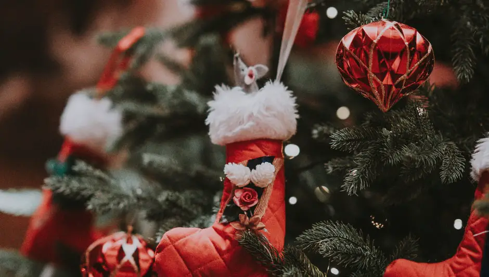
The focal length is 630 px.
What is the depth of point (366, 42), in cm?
49.3
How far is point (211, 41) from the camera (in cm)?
73.7
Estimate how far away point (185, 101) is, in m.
0.684
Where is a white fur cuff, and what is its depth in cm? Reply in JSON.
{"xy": [252, 114], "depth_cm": 55.2}
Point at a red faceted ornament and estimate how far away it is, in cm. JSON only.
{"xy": [385, 61], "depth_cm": 49.2}
